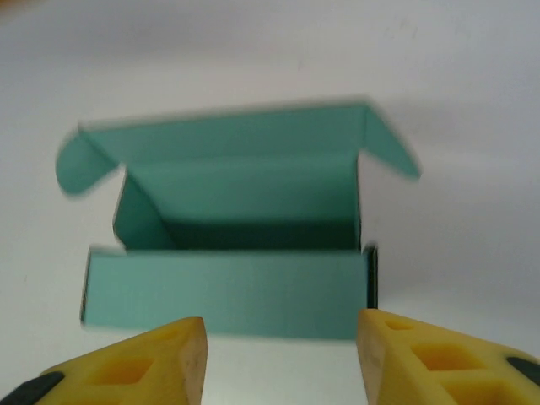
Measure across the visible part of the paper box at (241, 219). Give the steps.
True size ≈ 10.1 cm
Opposite edges: (233, 111), (250, 334)
Apparent size = √((250 - 233)² + (334 - 111)²) = 224 px
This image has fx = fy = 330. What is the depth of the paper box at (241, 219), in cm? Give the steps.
Depth = focal length · true size / apparent size = 330 · 10.1 / 224 = 14.9 cm
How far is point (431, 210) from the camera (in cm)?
24.8
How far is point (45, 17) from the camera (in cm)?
42.5
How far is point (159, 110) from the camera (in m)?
0.335
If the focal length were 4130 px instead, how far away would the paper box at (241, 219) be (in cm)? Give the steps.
Depth = focal length · true size / apparent size = 4130 · 10.1 / 224 = 186.2 cm
